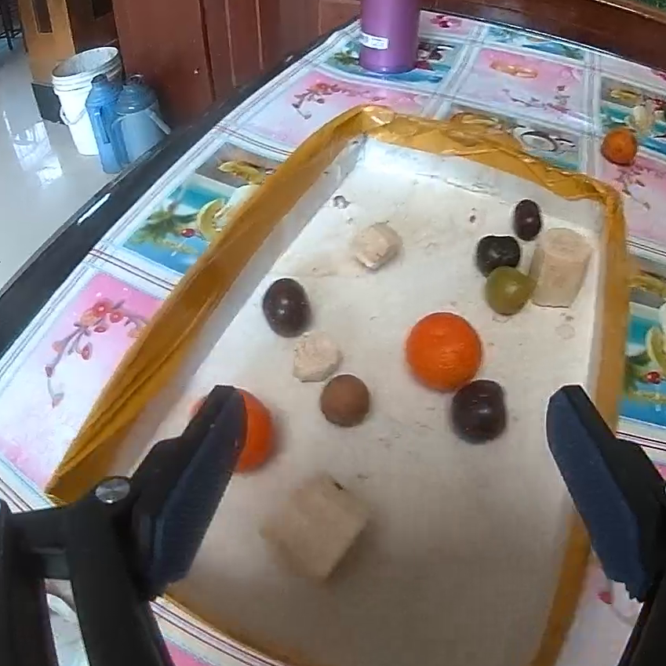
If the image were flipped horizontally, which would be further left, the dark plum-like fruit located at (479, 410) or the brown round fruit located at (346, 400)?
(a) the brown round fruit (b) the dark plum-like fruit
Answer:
b
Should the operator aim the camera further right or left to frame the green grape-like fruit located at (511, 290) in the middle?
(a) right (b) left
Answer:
a
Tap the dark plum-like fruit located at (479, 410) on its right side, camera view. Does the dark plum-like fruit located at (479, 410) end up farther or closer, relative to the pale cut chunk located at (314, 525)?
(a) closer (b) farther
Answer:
a
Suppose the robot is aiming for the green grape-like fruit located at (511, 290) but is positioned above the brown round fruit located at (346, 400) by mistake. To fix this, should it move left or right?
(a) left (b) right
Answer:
b
